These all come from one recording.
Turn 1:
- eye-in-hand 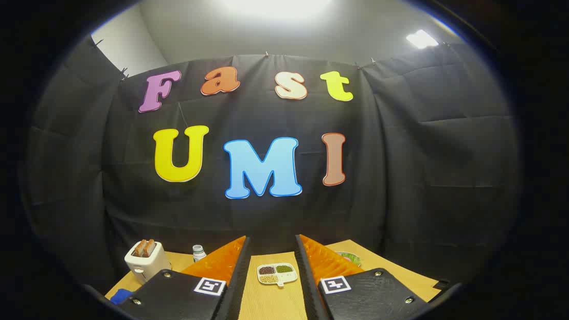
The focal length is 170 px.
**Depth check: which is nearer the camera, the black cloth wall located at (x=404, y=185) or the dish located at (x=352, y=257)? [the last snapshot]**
Pretty sure it's the dish.

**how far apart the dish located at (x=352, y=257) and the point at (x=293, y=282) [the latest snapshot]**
Straight line: 29.2 cm.

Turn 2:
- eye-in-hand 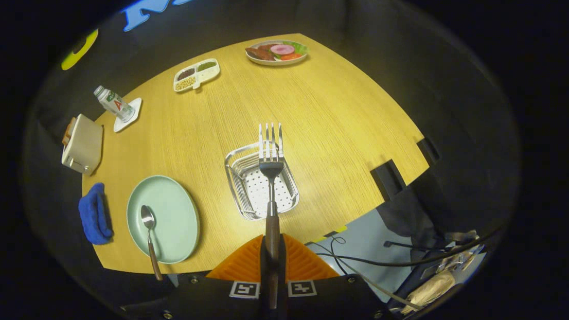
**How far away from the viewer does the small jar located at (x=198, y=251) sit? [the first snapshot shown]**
Looks like 37.4 cm.

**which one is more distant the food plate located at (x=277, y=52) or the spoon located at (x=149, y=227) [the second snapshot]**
My answer is the food plate.

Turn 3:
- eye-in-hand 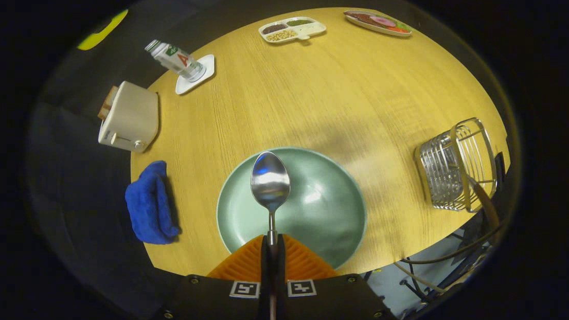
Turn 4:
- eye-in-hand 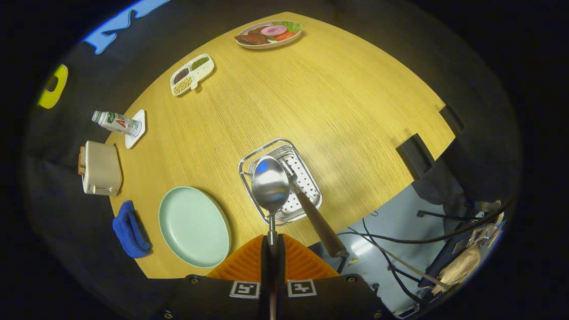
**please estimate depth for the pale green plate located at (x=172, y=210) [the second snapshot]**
Depth: 25.0 cm.

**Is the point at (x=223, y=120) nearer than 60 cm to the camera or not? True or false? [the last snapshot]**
True

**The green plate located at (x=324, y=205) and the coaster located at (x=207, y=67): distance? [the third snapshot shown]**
~45.4 cm

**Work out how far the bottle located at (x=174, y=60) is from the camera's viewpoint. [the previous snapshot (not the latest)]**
The camera is 23.3 cm from the bottle located at (x=174, y=60).

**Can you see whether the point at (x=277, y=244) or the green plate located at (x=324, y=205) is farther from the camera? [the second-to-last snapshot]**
The green plate located at (x=324, y=205) is the farther one.

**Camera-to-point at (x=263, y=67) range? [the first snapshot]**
Looks like 80.3 cm.

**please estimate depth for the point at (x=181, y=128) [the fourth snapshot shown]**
The depth is 35.8 cm.

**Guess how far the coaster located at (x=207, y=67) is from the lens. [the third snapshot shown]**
Somewhere near 33.8 cm.

